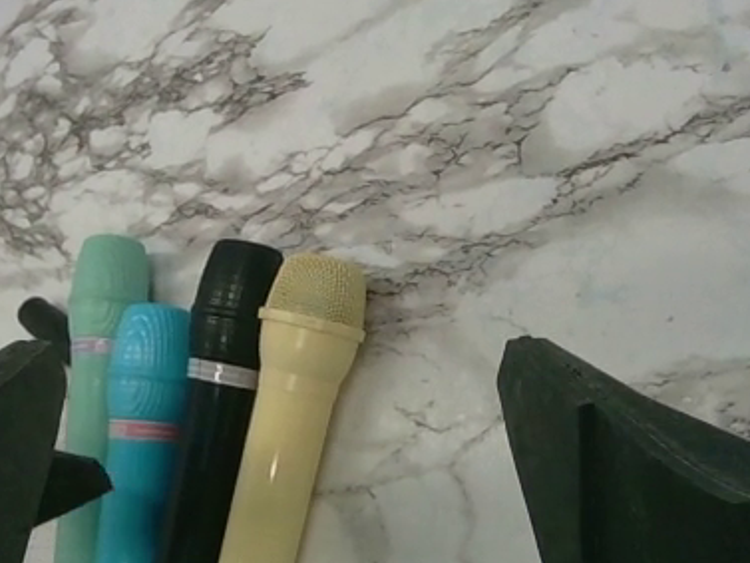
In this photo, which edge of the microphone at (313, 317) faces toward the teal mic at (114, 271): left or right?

left

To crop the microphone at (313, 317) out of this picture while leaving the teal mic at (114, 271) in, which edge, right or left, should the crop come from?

right

